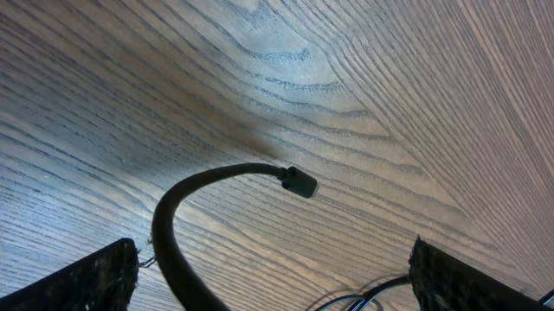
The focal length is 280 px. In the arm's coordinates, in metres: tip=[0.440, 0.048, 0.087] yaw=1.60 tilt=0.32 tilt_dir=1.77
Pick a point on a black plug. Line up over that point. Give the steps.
Black plug: at (299, 182)
Going straight down, the gripper lands at: (229, 152)
Error right in the image ≈ 0.047 m
Error up in the image ≈ -0.027 m
Image right, in the arm's axes = (cos(yaw), sin(yaw)) = (cos(1.60), sin(1.60)) = (-0.029, 1.000)
Image up, in the arm's axes = (-sin(yaw), cos(yaw)) = (-1.000, -0.029)
Move = error right × image right + error up × image up = 0.047 × (-0.029, 1.000) + (-0.027) × (-1.000, -0.029) = (0.026, 0.048) m
Goal = tip + move = (0.440, 0.048) + (0.026, 0.048) = (0.466, 0.096) m
Distance to move = √(0.026² + 0.048²) = 0.055 m
Already lined up (within 0.02 m)? 0.055 ≥ 0.02, so no
